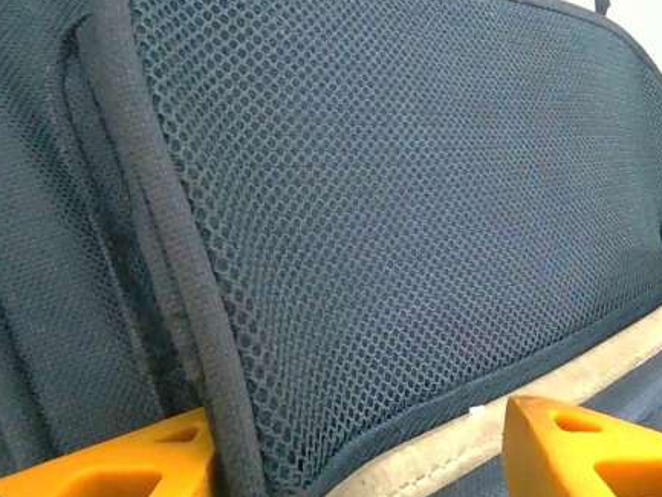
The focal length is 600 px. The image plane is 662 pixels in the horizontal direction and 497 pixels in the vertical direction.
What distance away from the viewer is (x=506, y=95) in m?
0.141

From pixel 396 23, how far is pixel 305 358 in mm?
71

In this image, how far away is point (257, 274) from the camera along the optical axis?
0.087 meters

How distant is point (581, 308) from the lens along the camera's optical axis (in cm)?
14.1

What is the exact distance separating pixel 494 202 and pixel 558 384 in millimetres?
41

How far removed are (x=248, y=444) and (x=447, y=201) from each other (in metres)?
0.064

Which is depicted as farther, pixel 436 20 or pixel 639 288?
pixel 639 288

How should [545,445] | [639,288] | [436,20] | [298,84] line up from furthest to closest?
[639,288], [436,20], [298,84], [545,445]

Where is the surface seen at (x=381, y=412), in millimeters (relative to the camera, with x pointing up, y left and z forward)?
(-26, -8, 97)

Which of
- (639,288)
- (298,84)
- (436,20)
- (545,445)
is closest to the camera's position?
(545,445)

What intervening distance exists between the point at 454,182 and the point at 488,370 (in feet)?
0.125

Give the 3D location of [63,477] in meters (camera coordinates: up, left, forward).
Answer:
(-0.027, 0.031, 0.073)

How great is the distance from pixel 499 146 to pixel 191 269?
0.084 meters

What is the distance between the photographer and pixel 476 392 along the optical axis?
110mm

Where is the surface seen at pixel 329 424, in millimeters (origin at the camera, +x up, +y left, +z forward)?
(-26, 0, 89)

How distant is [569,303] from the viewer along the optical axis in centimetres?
13.8

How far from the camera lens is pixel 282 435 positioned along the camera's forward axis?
81 millimetres

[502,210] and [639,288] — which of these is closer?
[502,210]

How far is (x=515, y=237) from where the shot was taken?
131mm

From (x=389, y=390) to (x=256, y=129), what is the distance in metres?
0.047

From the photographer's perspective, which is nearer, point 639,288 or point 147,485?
point 147,485

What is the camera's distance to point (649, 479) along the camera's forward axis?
7.2 cm

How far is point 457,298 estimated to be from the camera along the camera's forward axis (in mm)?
115
